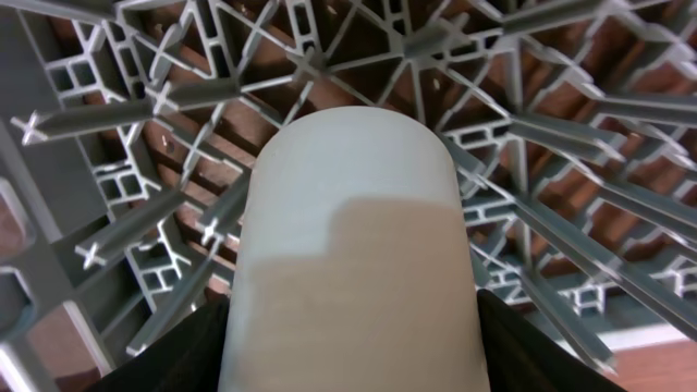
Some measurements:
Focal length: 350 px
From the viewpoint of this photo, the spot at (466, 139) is 21.1 cm away.
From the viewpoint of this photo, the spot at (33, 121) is 13.0 cm away.
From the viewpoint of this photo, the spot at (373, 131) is 9.2 cm away.
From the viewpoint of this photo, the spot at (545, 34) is 19.3 cm away.
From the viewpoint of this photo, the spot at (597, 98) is 20.3 cm away.
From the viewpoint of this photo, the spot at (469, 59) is 19.4 cm away.
